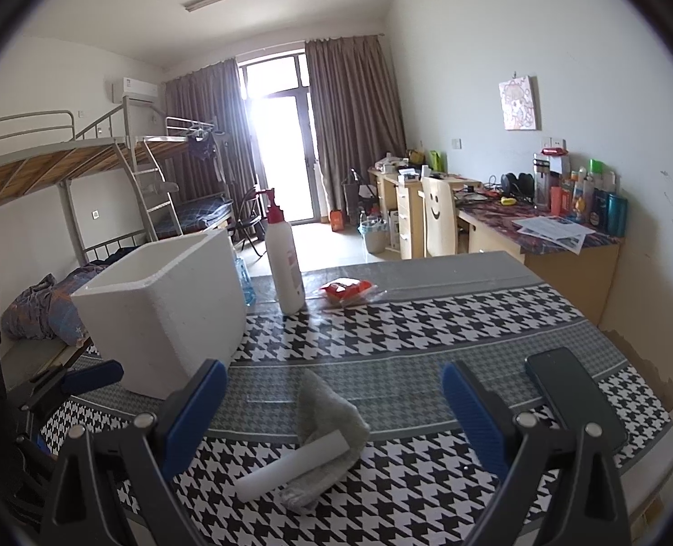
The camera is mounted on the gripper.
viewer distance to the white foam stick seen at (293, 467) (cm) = 18.4
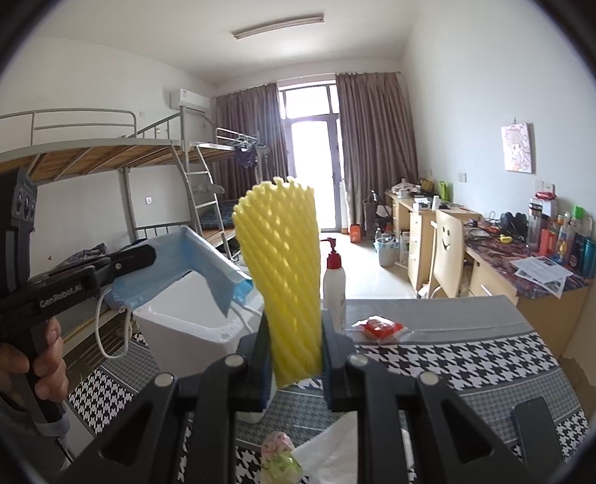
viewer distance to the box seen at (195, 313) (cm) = 35.2
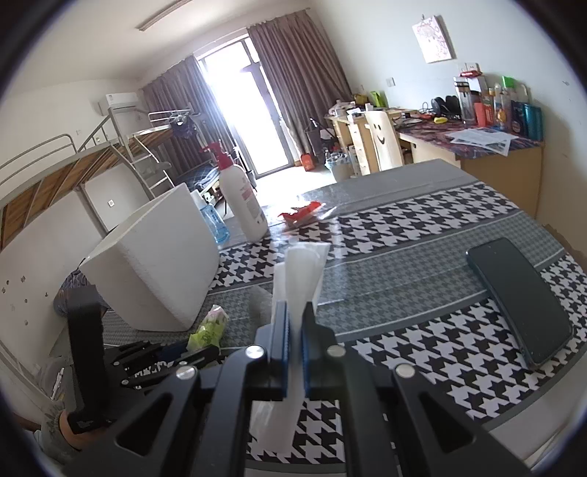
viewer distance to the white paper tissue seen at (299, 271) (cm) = 10.8
